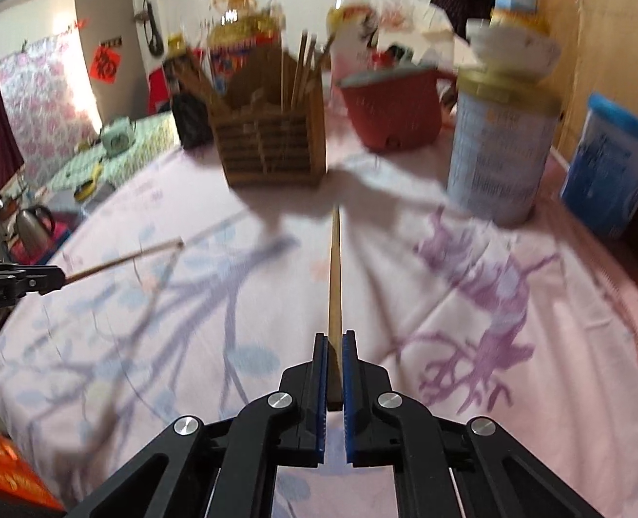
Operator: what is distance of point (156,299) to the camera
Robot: Approx. 286 millimeters.
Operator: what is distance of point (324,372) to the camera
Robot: Approx. 97 millimeters.
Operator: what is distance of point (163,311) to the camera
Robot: Approx. 273 millimeters.
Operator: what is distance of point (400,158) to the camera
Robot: Approx. 443 millimeters.
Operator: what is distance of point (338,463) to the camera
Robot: Approx. 163 millimeters.
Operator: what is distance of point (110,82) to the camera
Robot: Approx. 1980 millimeters.
